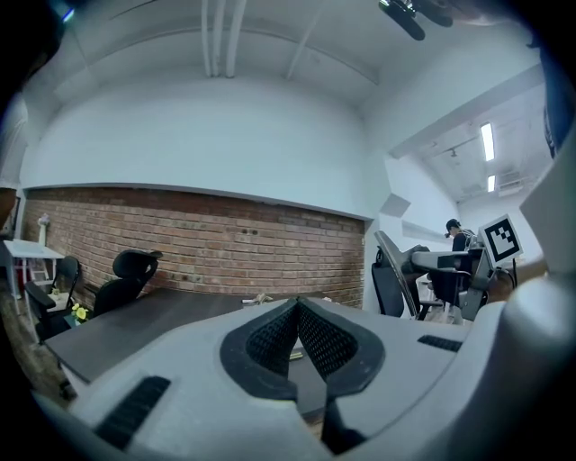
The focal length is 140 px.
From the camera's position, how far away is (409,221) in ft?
4.48

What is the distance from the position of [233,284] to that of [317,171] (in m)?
1.03

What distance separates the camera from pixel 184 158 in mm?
694

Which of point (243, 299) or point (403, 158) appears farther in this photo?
point (403, 158)

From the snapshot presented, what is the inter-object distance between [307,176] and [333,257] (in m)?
0.69

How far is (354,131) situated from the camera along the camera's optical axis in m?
1.29

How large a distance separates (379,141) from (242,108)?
1.42m

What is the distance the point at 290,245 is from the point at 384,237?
0.79 meters

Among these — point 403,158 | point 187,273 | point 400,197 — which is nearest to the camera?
point 187,273

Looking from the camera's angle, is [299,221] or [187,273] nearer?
[187,273]

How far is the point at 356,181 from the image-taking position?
1159mm

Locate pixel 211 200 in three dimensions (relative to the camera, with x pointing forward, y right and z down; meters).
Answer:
(0.855, -0.557, -0.213)

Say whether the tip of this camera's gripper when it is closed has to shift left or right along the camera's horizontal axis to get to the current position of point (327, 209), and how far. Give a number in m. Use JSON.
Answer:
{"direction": "right", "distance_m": 0.259}

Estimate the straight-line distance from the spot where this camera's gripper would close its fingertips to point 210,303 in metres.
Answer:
0.76

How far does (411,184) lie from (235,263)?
96.61 inches

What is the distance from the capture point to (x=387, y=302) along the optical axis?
80.9cm

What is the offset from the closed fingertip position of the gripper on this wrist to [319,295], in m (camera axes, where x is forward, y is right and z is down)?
(0.828, 0.196, 0.424)

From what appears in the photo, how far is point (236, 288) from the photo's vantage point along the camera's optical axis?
83.3 centimetres

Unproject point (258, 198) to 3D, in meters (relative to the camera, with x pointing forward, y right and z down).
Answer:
(0.878, -0.222, -0.216)

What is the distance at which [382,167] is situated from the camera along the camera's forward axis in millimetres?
1081

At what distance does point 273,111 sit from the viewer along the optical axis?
96.6 cm

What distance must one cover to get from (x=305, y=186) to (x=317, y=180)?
0.13m

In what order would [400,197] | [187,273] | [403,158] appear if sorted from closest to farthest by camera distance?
[187,273] → [400,197] → [403,158]

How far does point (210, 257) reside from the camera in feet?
2.65

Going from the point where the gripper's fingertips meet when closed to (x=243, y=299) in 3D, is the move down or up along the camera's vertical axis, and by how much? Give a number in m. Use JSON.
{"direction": "down", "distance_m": 0.365}

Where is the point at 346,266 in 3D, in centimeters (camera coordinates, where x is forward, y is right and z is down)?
(114.7, 47.9, 31.3)

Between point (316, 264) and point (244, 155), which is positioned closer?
point (244, 155)
